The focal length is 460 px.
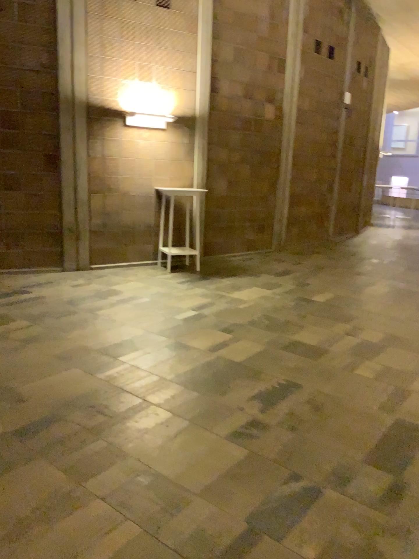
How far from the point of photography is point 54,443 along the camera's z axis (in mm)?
2441

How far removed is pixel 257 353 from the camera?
375 centimetres

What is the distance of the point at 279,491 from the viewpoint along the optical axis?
2150mm

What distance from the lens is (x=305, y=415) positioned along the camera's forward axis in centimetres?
284

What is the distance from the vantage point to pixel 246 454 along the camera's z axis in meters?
2.43

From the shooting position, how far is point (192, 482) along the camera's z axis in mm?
2191

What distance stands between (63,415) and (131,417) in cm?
39

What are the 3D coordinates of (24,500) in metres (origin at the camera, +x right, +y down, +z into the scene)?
(-0.81, 0.99, 2.04)

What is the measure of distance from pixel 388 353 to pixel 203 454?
2116 millimetres

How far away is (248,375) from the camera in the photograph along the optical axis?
3355mm

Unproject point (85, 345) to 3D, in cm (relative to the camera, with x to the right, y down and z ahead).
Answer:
(-101, 58, 379)

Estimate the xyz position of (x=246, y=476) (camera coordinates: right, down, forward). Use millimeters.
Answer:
(184, 982, 2252)

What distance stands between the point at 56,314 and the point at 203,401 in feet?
7.01

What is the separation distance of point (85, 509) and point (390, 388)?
2201 millimetres

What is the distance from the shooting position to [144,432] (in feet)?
8.46

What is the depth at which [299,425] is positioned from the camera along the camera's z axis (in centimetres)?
271

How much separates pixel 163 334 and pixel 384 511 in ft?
7.97
